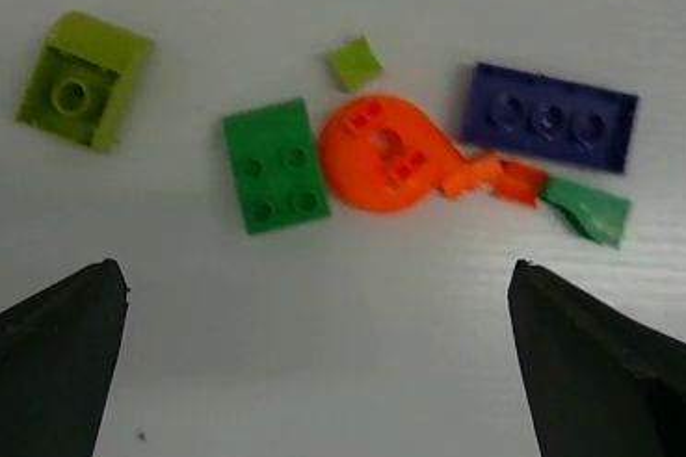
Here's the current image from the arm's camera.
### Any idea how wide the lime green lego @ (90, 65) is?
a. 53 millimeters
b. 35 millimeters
b

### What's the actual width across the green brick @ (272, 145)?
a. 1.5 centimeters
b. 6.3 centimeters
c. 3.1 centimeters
c

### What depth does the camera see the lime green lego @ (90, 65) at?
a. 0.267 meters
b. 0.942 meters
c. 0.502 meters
a

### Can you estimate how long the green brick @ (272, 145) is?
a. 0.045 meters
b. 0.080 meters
a

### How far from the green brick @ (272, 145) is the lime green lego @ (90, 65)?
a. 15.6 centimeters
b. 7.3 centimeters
b

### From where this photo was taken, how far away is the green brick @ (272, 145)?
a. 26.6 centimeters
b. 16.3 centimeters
a

